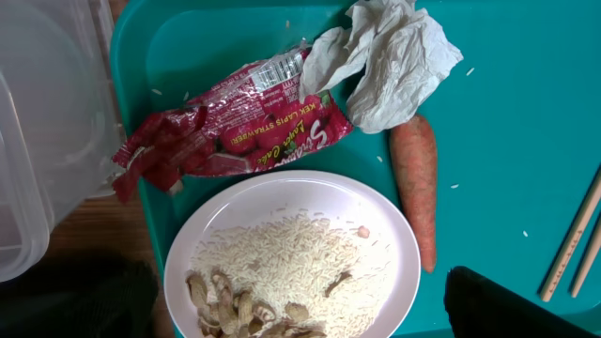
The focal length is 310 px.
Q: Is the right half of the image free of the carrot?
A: No
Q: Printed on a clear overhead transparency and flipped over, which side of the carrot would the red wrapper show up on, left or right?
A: Right
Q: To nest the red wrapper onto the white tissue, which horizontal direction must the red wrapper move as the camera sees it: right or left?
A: Right
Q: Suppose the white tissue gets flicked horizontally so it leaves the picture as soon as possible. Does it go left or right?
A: Right
